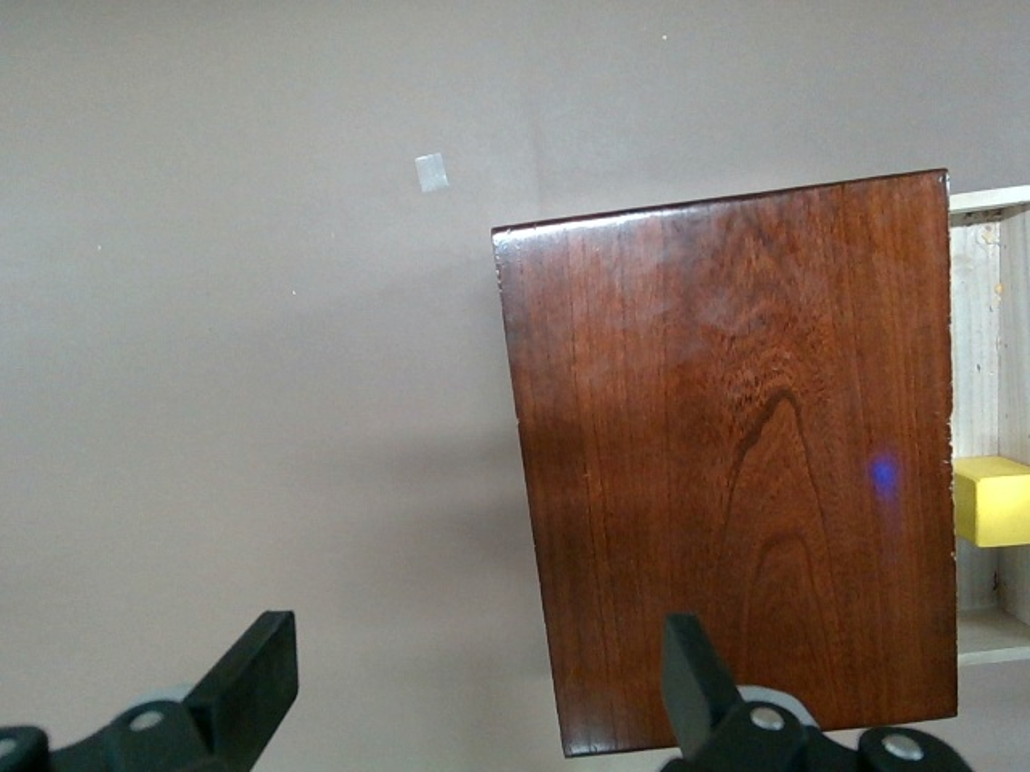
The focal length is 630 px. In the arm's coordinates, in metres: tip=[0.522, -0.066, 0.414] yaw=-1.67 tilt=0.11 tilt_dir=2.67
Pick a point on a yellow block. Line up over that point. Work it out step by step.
Yellow block: at (992, 483)
Where the gripper would land: (516, 430)
Error right in the picture ≈ 0.314 m
Error up in the picture ≈ -0.050 m
Picture right, in the arm's axes = (cos(yaw), sin(yaw)) = (cos(-1.67), sin(-1.67)) = (-0.099, -0.995)
Picture up, in the arm's axes = (-sin(yaw), cos(yaw)) = (0.995, -0.099)
Move = error right * picture right + error up * picture up = 0.314 * (-0.099, -0.995) + (-0.050) * (0.995, -0.099) = (-0.081, -0.307) m
New position = tip + move = (0.522, -0.066) + (-0.081, -0.307) = (0.441, -0.373) m
Distance to move = sqrt((-0.081)^2 + (-0.307)^2) = 0.318 m
Lined up already (within 0.02 m)? 0.318 >= 0.02, so no
